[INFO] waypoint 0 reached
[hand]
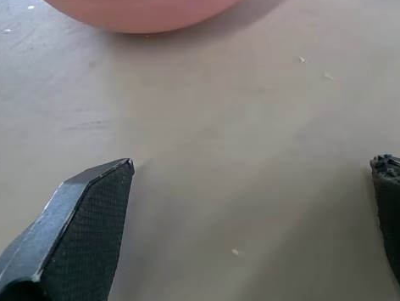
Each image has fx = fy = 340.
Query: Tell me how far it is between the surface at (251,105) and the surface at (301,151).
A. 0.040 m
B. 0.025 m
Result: B
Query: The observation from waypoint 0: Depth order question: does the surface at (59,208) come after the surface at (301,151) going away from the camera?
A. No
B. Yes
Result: A
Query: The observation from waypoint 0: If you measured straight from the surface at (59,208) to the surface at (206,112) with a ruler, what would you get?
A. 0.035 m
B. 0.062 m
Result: B
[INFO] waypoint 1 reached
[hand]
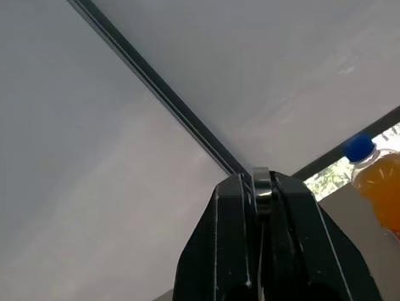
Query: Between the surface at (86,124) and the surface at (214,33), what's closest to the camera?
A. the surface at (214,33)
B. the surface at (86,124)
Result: A
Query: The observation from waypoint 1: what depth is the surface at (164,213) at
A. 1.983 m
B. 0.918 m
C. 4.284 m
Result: B
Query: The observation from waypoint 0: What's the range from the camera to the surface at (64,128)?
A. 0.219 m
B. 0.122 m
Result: B
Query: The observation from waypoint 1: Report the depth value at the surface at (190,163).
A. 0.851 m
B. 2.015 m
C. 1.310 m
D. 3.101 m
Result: A
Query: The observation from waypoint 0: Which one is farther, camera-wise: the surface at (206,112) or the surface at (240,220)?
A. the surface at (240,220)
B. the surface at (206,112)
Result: B
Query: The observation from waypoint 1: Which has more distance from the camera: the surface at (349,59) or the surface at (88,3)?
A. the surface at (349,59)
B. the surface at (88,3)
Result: B
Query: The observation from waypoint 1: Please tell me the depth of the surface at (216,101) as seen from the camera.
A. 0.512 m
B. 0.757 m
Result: B
